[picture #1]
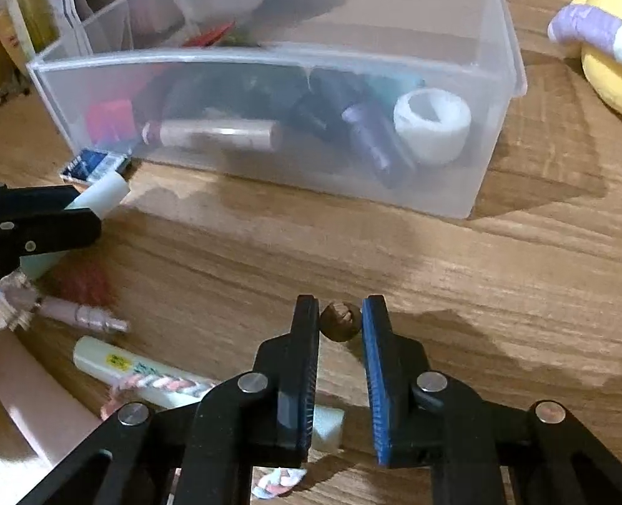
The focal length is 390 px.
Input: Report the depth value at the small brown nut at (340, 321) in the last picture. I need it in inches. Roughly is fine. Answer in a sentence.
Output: From where the picture was taken, the small brown nut at (340, 321) in the last picture is about 5 in away.
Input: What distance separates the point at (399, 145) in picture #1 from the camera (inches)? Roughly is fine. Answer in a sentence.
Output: The camera sees the point at (399, 145) in picture #1 at a depth of 6 in.
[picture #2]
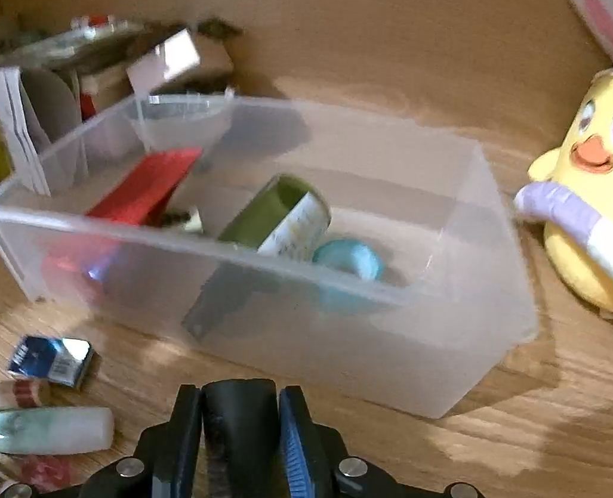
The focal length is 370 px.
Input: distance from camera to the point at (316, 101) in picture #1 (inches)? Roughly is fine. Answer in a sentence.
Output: From the lens, the point at (316, 101) in picture #1 is about 5 in away.
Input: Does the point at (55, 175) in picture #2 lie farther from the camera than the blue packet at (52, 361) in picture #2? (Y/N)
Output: Y
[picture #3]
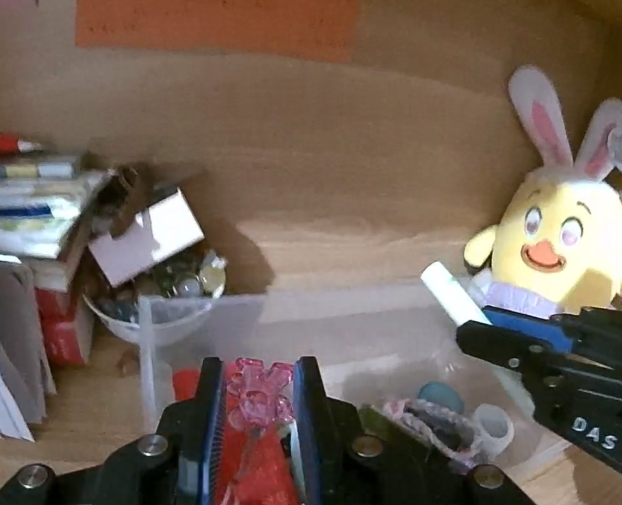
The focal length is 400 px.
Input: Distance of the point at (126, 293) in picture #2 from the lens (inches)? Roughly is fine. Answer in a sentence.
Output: The camera sees the point at (126, 293) in picture #2 at a depth of 6 in.
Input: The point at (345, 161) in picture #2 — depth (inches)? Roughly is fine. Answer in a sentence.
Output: From the lens, the point at (345, 161) in picture #2 is about 10 in away.
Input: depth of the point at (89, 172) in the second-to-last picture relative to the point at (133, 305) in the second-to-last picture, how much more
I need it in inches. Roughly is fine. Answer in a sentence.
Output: Measured from the camera, the point at (89, 172) in the second-to-last picture sits behind the point at (133, 305) in the second-to-last picture by 2 in.
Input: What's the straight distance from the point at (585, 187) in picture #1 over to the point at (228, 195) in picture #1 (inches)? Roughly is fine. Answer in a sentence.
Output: The vector from the point at (585, 187) in picture #1 to the point at (228, 195) in picture #1 has a length of 8 in.
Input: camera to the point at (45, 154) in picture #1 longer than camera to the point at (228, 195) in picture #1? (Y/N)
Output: Y
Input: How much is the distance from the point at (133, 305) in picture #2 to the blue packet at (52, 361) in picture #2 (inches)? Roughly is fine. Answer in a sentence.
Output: distance from the point at (133, 305) in picture #2 to the blue packet at (52, 361) in picture #2 is roughly 2 in
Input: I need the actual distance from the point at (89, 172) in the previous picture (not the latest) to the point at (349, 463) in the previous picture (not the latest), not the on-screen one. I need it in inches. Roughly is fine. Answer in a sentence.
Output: distance from the point at (89, 172) in the previous picture (not the latest) to the point at (349, 463) in the previous picture (not the latest) is roughly 9 in
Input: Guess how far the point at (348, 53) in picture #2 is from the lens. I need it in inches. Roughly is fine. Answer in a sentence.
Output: The photo places the point at (348, 53) in picture #2 at a depth of 12 in.
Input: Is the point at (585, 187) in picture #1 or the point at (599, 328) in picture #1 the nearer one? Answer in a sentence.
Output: Of the point at (585, 187) in picture #1 and the point at (599, 328) in picture #1, the shallower in depth is the point at (599, 328) in picture #1.
